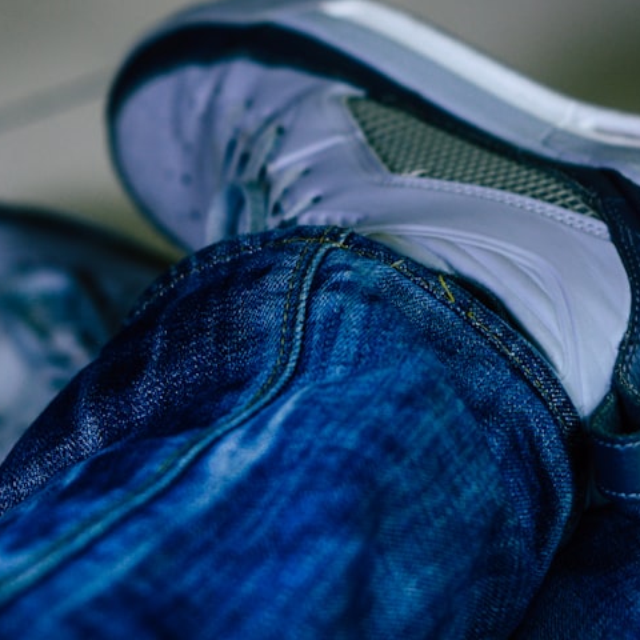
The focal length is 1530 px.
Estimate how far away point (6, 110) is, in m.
0.700
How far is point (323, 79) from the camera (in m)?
0.603
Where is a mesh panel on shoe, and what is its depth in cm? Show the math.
Pixel: (460, 158)
Endpoints: (348, 107), (596, 214)
Apparent span = sqrt((596 - 348)^2 + (214 - 107)^2) = 270 px
Physical span: about 9.8 cm
Distance = focal length * physical span / apparent span = 1530 * 9.8 / 270 = 55.5 cm
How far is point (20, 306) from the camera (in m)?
0.687
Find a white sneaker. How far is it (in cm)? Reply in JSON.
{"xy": [536, 222], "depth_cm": 50.5}
